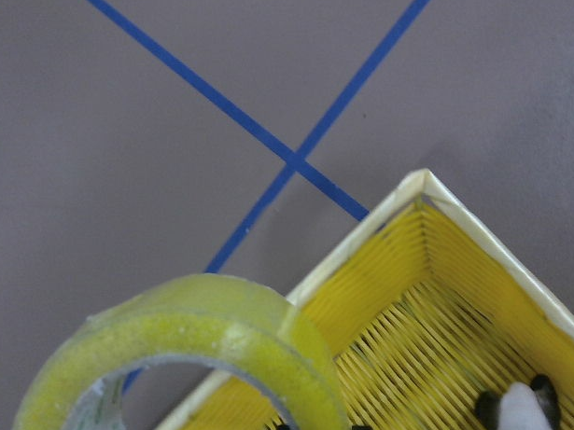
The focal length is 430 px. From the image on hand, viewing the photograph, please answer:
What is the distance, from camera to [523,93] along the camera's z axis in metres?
0.300

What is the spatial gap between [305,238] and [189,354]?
23.0 centimetres

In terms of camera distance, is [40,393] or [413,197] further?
[413,197]

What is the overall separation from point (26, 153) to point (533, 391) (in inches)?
19.84

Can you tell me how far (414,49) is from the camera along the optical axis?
0.330 meters

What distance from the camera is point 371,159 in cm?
33.1

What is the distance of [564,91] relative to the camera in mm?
291

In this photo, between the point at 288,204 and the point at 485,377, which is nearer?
the point at 485,377

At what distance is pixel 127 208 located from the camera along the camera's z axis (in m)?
0.404

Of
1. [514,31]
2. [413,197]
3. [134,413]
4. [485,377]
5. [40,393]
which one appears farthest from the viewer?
[134,413]

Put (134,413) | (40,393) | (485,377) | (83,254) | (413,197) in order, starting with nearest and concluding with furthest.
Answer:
(40,393)
(413,197)
(485,377)
(134,413)
(83,254)

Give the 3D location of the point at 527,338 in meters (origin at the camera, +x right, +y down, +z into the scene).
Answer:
(0.141, 0.072, 0.251)

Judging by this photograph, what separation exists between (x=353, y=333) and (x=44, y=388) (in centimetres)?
21.8

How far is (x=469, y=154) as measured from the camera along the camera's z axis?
307 mm

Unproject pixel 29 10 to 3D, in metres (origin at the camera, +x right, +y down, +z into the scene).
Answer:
(-0.294, -0.233, 0.488)

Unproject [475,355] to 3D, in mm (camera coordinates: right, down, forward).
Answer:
(125, 93, 285)

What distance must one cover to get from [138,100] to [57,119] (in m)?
0.103

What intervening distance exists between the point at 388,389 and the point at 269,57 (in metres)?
0.282

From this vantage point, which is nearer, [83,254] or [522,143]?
[522,143]

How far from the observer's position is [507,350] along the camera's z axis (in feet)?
0.912

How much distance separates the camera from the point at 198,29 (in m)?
0.403

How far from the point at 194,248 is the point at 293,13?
0.723ft

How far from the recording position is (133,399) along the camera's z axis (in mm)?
374
